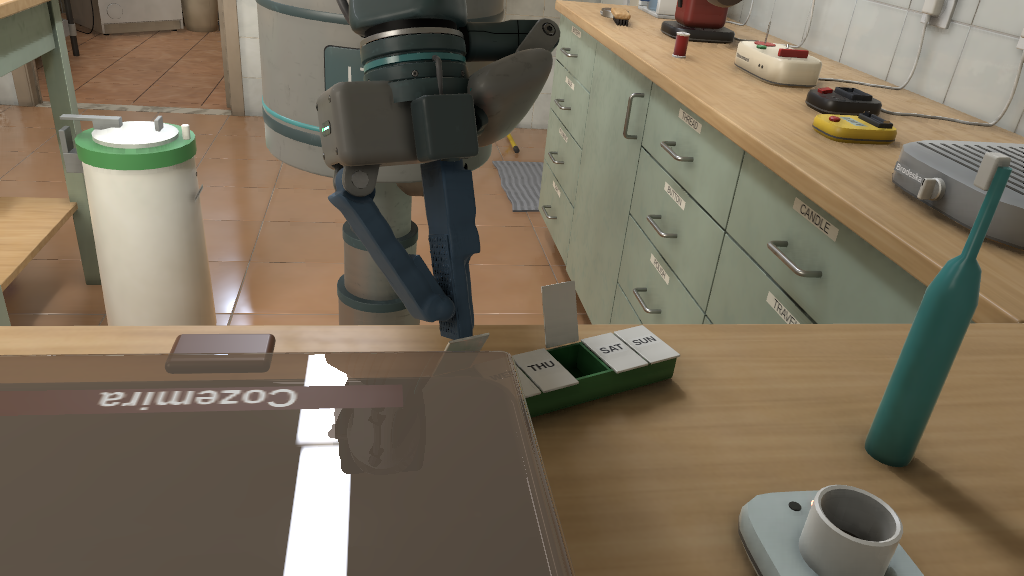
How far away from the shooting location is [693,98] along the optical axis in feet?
4.649

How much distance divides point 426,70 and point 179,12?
6.062m

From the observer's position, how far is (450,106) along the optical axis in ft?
1.392

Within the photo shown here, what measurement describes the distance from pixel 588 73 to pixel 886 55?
31.34 inches

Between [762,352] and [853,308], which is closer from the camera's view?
[762,352]

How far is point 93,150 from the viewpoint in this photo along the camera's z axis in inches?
67.57

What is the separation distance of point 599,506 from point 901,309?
2.023 ft

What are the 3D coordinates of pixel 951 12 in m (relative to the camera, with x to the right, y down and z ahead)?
(0.895, -0.561, 1.530)

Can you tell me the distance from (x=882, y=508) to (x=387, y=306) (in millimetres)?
925

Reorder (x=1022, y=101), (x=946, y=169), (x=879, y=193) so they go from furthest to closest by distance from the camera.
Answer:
1. (x=1022, y=101)
2. (x=879, y=193)
3. (x=946, y=169)

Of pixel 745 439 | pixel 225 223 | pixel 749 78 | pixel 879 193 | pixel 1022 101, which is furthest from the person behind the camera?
pixel 225 223

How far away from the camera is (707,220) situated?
4.609ft

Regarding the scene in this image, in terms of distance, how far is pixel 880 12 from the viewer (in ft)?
5.765

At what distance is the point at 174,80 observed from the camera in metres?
4.441

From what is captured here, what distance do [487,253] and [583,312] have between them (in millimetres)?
497

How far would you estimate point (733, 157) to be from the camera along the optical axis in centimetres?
130.4

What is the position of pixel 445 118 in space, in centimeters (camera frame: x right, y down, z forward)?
(-3.7, -9.5, 42.3)

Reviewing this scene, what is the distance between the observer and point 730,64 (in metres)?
1.740

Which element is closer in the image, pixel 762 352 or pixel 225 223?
pixel 762 352

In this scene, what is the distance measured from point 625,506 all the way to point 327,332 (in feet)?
0.866

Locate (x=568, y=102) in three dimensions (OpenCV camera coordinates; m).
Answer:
(0.182, -0.599, 2.426)

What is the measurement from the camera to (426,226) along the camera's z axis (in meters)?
2.896

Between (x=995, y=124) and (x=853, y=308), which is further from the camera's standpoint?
(x=995, y=124)
